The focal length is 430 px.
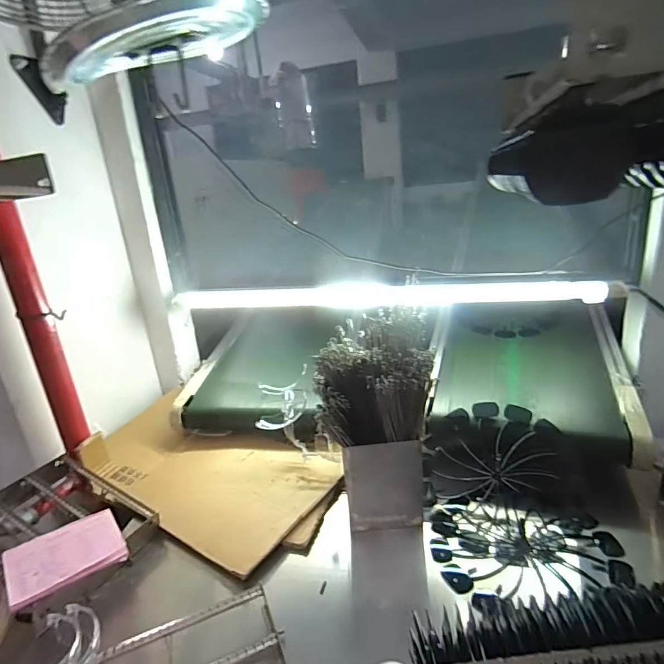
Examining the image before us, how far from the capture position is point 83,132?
3.653ft

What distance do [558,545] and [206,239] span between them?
123.3cm

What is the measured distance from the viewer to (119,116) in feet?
3.726

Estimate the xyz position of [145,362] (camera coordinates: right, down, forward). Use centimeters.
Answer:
(-59.5, 9.7, 137.0)

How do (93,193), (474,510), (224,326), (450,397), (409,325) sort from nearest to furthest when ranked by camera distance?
(409,325) < (474,510) < (450,397) < (93,193) < (224,326)

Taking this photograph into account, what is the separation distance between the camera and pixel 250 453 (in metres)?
1.077

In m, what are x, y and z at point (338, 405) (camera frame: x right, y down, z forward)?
(0.012, 0.133, 0.775)

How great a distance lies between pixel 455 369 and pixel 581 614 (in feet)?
1.878

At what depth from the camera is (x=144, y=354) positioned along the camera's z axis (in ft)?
4.485

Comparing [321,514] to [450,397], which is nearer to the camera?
[321,514]

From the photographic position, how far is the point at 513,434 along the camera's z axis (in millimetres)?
924

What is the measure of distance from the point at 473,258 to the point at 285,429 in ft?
3.851

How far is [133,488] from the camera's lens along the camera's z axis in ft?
3.340

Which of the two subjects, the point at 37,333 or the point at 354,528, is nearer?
the point at 354,528

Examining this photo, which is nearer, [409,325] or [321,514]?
[409,325]

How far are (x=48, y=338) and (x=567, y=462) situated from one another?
1.130m

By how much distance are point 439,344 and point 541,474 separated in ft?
1.478

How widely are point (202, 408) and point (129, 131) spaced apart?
777 mm

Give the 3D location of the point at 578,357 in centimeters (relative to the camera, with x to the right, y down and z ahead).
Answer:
(63.1, 6.6, 109.4)

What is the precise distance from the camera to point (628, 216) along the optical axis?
998 mm

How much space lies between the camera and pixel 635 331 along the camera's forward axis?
1.046 meters

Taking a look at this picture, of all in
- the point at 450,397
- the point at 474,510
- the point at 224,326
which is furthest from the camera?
the point at 224,326

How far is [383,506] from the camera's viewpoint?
2.681 ft
